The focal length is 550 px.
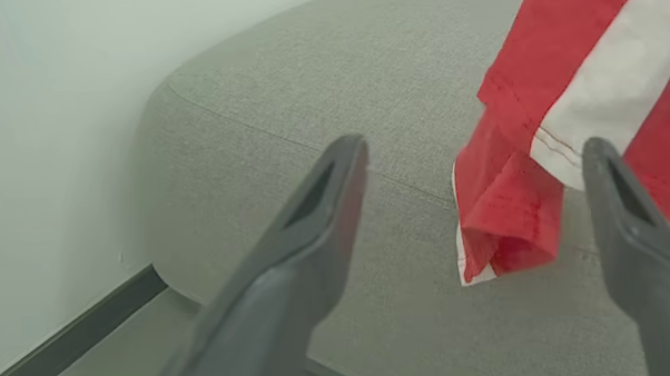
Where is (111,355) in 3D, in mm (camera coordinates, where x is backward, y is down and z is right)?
(-703, 190, -248)

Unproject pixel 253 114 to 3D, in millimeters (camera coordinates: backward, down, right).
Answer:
(-488, -65, -67)

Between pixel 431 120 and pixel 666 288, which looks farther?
pixel 431 120

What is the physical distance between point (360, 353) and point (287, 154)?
188 millimetres

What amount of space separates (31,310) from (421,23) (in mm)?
498

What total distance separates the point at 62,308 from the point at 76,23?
12.16 inches

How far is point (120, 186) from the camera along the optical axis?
0.656 metres

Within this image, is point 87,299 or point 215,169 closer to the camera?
point 215,169

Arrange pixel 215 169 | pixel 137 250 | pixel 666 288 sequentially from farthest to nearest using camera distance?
pixel 137 250 → pixel 215 169 → pixel 666 288

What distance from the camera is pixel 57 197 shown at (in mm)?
602

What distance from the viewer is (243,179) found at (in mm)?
482

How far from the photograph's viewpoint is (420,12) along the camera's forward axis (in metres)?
0.587

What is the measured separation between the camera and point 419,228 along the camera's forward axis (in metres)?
0.408

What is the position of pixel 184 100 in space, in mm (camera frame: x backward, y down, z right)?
(-522, -80, -132)

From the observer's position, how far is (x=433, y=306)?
16.50 inches

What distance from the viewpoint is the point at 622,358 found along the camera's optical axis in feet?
1.157

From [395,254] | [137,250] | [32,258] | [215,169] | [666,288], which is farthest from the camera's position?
[137,250]

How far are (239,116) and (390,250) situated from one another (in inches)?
7.04

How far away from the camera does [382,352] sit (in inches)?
18.83

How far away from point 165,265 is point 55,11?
263 mm

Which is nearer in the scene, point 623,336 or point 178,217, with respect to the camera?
point 623,336

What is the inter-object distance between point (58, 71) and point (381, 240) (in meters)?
0.342

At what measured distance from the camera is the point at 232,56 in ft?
1.801
